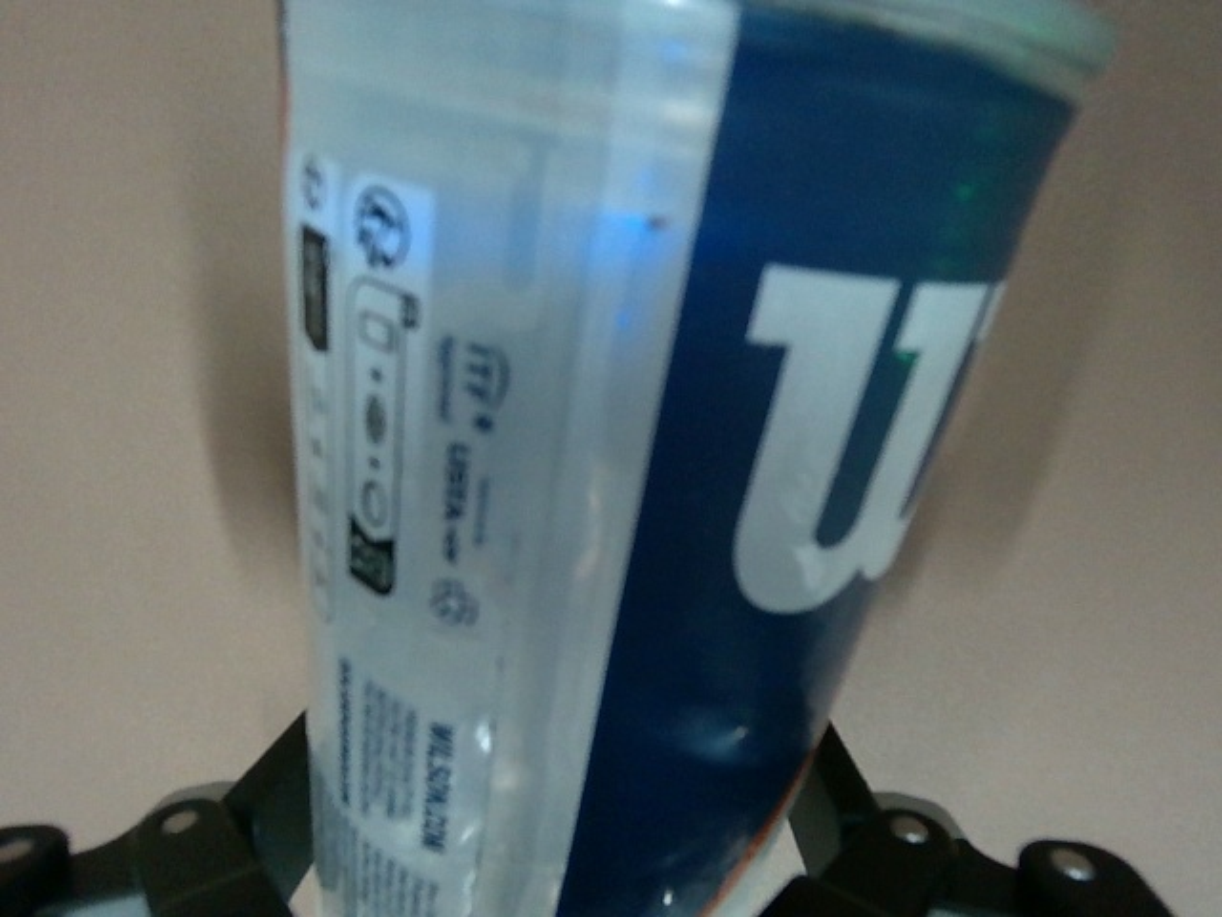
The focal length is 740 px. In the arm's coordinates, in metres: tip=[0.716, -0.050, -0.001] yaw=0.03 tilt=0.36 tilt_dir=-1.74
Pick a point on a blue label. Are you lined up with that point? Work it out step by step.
Blue label: at (703, 421)
Going straight down, the gripper lands at: (574, 724)
Error right in the picture ≈ 0.024 m
Error up in the picture ≈ 0.099 m
Picture right, in the arm's axes = (cos(yaw), sin(yaw)) = (cos(0.03), sin(0.03)) = (1.000, 0.030)
Picture up, in the arm's axes = (-sin(yaw), cos(yaw)) = (-0.030, 1.000)
Move = error right × picture right + error up × picture up = 0.024 × (1.000, 0.030) + 0.099 × (-0.030, 1.000) = (0.021, 0.100) m
Target = tip + move = (0.716, -0.050) + (0.021, 0.100) = (0.737, 0.050) m
Length of the move = √(0.021² + 0.100²) = 0.102 m
Lined up (within 0.02 m)? 0.102 ≥ 0.02, so no
